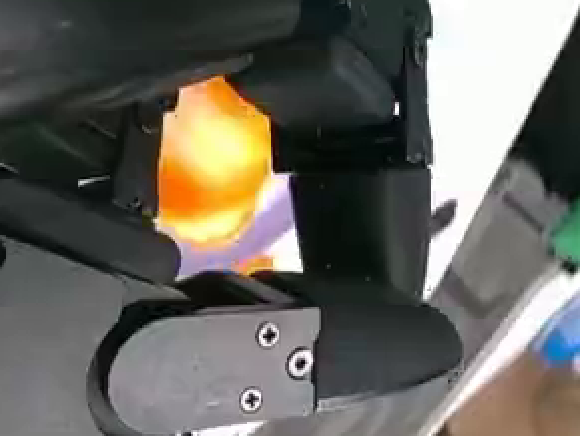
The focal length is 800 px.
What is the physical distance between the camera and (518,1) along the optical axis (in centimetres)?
51.2

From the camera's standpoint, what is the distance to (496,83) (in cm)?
58.5

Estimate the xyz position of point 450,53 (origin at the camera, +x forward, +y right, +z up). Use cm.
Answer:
(49.3, 10.0, 10.2)

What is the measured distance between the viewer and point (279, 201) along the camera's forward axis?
17.22 inches

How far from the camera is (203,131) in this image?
0.306m

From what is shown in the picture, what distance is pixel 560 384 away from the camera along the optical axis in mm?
1350

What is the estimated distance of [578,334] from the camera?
127.6cm

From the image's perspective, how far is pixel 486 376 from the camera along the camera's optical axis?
129.5cm

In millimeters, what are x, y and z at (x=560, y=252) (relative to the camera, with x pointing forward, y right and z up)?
(939, 325, -41)

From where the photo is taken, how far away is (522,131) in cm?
90.4

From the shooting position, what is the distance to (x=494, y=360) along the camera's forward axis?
1.215 metres
